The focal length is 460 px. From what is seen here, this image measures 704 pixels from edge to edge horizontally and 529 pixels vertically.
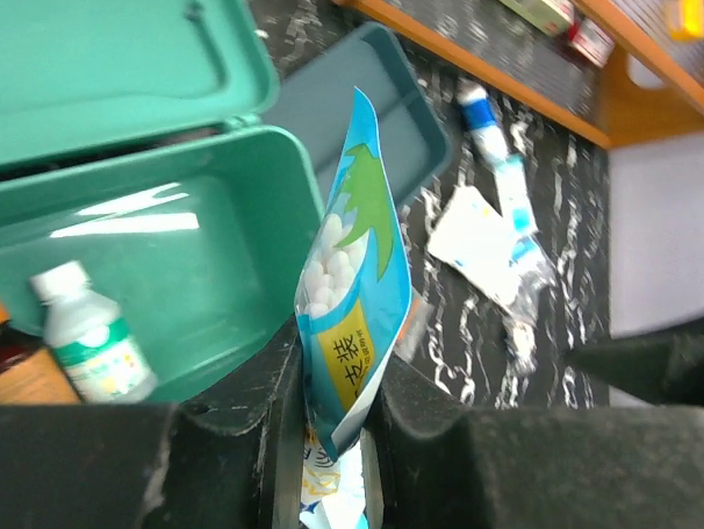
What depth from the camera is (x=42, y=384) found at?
260mm

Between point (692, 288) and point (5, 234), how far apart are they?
2.695 feet

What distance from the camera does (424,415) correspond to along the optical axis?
72 mm

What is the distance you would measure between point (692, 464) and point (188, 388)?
353mm

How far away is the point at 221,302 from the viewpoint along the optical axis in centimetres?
36.7

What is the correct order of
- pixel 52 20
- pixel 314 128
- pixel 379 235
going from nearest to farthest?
pixel 379 235 → pixel 52 20 → pixel 314 128

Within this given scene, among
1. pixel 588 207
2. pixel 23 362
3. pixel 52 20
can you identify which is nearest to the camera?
pixel 52 20

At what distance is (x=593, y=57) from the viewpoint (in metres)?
0.657

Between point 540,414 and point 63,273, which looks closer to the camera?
point 540,414

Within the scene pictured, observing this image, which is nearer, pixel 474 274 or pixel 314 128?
pixel 314 128

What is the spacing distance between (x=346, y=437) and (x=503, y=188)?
528 mm

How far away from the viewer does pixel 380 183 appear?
99 mm

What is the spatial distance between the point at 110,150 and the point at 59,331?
0.119m

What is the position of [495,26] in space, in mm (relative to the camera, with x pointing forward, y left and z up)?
(564, -177, 293)

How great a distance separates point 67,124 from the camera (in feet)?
0.697

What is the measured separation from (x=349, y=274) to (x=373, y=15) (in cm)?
41.3

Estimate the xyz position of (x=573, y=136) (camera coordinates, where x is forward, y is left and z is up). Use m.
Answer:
(0.668, -0.322, 0.186)

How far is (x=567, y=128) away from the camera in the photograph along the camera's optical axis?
660 mm

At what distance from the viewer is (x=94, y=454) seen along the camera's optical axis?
0.101ft

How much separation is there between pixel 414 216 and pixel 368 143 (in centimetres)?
39.0

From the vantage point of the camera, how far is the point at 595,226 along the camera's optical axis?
0.704 metres

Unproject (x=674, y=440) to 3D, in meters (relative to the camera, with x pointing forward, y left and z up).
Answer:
(0.032, -0.023, -0.012)

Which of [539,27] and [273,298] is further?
[539,27]
